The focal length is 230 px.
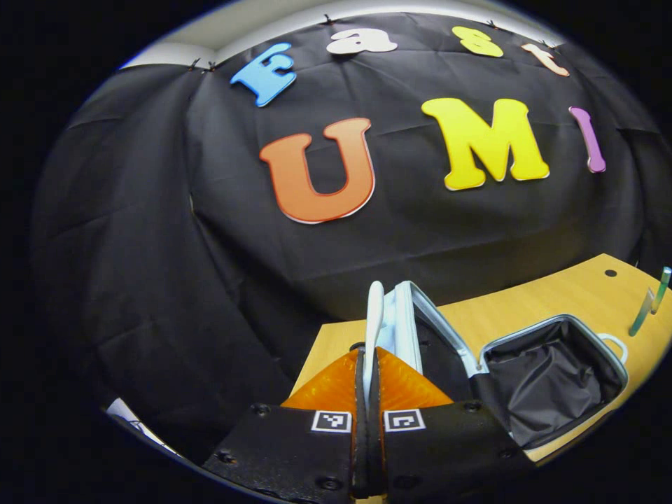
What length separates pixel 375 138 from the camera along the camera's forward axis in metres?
0.484

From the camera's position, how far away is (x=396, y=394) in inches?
3.11

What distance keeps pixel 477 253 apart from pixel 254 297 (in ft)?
2.184

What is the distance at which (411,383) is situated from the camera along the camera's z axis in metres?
0.087

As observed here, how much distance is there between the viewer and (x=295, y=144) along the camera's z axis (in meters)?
0.531

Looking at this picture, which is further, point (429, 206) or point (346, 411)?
point (429, 206)

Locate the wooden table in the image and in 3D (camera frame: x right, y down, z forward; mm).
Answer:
(540, 297), at (553, 144, 413)

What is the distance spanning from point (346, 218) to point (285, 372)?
64.1 cm

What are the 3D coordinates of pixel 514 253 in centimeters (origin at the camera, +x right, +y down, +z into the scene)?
(48.0, 0.0, 46.8)

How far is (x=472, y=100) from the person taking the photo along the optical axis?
377mm

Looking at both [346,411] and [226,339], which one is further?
[226,339]

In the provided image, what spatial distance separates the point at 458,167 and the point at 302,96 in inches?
19.11

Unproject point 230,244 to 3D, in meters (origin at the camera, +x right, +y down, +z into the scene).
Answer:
(-0.314, -0.026, 0.615)

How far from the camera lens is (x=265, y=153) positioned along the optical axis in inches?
21.78

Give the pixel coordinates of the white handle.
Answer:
(374, 322)

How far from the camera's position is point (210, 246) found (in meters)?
0.626

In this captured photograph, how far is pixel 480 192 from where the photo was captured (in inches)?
17.70

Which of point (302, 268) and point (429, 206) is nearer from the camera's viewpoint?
point (429, 206)

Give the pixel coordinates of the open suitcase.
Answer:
[540,378]

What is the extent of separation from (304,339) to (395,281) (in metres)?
0.373
